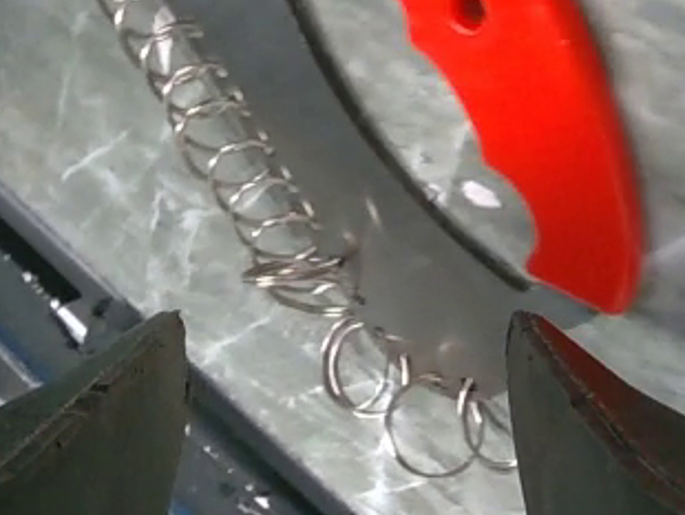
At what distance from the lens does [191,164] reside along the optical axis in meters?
0.224

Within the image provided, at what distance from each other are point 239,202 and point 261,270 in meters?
0.020

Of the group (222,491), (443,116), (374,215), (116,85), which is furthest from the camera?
(222,491)

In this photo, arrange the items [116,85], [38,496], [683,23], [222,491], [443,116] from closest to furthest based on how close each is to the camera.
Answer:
1. [38,496]
2. [683,23]
3. [443,116]
4. [116,85]
5. [222,491]

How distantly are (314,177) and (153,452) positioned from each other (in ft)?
0.278

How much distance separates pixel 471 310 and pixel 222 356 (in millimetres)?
109

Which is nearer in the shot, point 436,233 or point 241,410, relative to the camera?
point 436,233

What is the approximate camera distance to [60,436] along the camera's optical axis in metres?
0.094

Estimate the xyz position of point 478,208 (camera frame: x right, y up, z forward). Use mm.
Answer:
(26, 10, 168)

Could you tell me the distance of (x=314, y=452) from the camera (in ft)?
0.859

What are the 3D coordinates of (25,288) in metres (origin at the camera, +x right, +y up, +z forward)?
(-0.123, -0.012, 0.342)

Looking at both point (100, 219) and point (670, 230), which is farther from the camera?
point (100, 219)

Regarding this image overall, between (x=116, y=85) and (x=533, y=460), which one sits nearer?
(x=533, y=460)

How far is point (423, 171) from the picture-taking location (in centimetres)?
17.3

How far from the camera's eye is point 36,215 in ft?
1.041

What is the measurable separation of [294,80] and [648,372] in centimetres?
9.2

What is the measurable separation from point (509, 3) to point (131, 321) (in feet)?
0.677

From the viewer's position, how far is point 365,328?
213 millimetres

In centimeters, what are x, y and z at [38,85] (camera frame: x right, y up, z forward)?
(-8.9, 5.1, 25.7)

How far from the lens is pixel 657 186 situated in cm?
14.0

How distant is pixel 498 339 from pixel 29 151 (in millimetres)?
174

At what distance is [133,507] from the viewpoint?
118mm

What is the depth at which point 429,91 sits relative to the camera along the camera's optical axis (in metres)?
0.160
